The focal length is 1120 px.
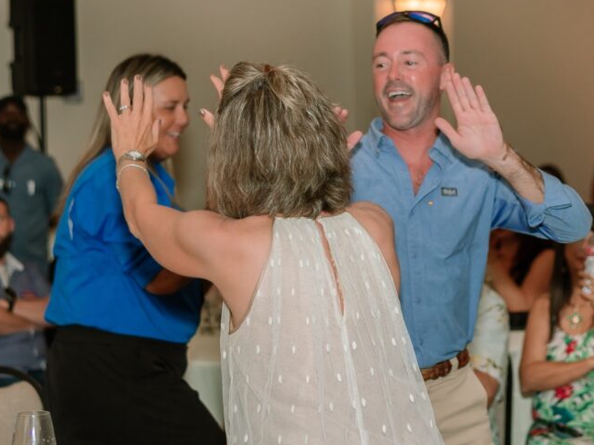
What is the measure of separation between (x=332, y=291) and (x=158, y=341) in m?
1.17

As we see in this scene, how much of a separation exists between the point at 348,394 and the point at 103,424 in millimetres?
1235

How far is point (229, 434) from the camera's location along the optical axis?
2.36 metres

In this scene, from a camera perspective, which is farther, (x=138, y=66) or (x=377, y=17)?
(x=377, y=17)

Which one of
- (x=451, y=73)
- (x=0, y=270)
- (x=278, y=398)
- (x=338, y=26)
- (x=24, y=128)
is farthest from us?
(x=338, y=26)

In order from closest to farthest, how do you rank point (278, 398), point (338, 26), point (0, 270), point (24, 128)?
point (278, 398) < point (0, 270) < point (24, 128) < point (338, 26)

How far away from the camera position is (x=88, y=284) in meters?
3.27

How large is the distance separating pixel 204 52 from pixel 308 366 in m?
6.64

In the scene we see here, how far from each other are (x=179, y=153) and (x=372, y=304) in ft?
20.6

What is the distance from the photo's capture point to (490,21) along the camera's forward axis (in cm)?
1015

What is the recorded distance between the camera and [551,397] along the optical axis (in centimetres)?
425

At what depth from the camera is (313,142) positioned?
90.2 inches

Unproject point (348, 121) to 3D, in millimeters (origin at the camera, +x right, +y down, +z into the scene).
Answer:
(415, -811, 8940)

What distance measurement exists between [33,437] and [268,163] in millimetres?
723

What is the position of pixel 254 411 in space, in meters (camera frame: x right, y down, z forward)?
(-0.09, 0.38, 2.26)

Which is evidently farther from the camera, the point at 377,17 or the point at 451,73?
the point at 377,17

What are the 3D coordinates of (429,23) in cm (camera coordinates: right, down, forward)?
(38, -57, 317)

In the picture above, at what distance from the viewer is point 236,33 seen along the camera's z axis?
8.79 m

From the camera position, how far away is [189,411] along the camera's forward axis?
3274mm

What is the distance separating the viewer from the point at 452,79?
116 inches

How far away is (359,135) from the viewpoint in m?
2.95

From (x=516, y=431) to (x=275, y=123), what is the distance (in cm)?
261

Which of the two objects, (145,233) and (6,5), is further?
(6,5)
